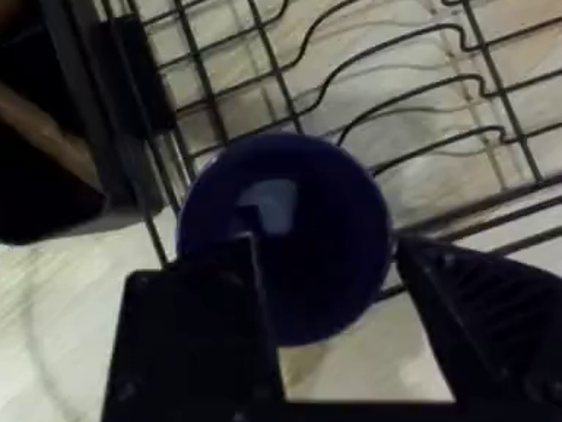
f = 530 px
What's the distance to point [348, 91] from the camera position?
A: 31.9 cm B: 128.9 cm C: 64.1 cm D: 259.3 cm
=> A
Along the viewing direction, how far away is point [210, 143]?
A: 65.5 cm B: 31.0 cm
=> B
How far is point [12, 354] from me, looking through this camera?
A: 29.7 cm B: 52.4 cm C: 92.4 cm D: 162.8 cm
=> A
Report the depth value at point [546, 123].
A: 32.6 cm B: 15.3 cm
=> A
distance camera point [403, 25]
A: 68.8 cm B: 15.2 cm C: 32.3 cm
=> C
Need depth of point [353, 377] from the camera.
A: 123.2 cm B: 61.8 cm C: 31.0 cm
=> C
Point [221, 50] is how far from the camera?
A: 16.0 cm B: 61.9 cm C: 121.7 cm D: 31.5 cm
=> D
